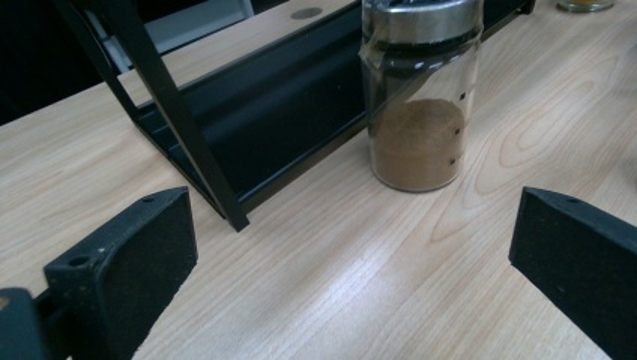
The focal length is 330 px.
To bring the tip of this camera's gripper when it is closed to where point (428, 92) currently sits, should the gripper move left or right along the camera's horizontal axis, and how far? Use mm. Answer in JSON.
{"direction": "right", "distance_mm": 32}

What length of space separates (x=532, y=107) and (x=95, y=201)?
26.1 centimetres

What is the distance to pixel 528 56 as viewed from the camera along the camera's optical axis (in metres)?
0.24

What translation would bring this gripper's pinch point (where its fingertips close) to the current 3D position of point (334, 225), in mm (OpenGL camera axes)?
(-2, -13, -34)

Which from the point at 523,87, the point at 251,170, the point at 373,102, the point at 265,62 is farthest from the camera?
the point at 265,62

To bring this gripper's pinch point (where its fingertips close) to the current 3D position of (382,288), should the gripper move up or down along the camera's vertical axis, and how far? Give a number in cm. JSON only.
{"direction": "down", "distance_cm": 3.3}

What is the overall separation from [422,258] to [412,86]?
0.217 feet

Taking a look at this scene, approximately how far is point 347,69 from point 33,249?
0.713ft

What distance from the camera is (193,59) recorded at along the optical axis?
35.5cm

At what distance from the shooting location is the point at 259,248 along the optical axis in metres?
0.14

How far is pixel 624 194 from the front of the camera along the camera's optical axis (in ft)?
0.44

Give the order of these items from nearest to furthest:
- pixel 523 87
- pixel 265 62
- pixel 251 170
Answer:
pixel 251 170
pixel 523 87
pixel 265 62

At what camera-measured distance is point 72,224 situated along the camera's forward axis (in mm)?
175

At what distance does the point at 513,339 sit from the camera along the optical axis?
0.10 metres

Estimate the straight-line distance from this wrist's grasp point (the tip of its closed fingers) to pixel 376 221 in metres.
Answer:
0.04

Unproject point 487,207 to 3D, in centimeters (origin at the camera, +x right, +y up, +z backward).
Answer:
(7.3, -1.2, -14.0)

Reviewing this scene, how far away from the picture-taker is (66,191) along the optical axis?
7.90 inches

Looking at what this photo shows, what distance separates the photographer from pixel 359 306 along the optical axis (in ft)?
0.38

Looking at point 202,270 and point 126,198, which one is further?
point 126,198

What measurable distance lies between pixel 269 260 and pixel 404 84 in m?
0.09

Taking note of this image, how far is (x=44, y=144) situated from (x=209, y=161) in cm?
21.4

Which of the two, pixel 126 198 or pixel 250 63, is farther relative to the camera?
pixel 250 63

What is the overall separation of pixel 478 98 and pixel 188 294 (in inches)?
7.79

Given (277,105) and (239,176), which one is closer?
(239,176)

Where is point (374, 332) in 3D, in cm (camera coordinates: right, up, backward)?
(1.9, -5.1, -10.9)

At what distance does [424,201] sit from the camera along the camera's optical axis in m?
0.15

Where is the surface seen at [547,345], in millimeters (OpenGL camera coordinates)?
(68, -49, -96)
